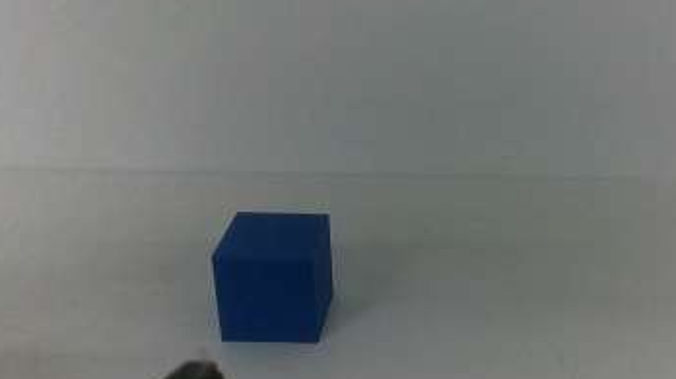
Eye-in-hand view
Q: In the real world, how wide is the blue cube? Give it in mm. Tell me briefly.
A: Somewhere near 61 mm.
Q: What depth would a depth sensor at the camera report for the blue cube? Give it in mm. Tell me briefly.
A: Roughly 438 mm.
